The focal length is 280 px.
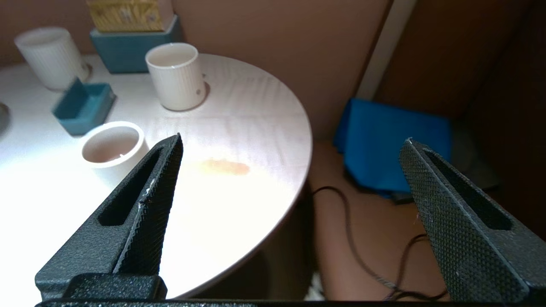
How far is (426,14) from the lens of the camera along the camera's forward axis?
2.053 ft

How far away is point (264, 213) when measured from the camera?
366mm

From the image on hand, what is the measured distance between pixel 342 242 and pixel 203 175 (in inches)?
16.53

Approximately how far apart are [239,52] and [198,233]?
1.738 feet

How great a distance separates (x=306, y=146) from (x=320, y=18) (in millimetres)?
398

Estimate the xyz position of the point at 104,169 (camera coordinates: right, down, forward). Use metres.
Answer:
(-0.182, 0.014, 0.298)

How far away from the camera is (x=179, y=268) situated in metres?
0.32

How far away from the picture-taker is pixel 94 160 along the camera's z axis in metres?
0.33

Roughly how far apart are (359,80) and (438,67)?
203 millimetres

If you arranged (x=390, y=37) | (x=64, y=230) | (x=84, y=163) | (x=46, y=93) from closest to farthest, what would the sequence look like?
(x=84, y=163)
(x=64, y=230)
(x=46, y=93)
(x=390, y=37)

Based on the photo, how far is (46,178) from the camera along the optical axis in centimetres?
41.5

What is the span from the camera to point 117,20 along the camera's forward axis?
53.6cm

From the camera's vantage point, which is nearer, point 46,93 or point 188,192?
point 188,192

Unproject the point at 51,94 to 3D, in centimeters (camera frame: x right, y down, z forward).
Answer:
(-45.7, -12.8, 56.7)

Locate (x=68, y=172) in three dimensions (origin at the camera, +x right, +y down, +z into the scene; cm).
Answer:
(-31.6, 2.5, 42.3)

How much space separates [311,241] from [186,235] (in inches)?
18.81

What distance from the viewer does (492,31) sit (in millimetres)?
640

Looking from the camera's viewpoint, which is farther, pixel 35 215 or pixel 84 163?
pixel 35 215

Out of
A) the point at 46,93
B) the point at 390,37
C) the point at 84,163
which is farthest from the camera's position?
the point at 390,37

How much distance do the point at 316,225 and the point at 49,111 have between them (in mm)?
642

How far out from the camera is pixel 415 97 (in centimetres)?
79.0

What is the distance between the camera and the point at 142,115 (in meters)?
0.52
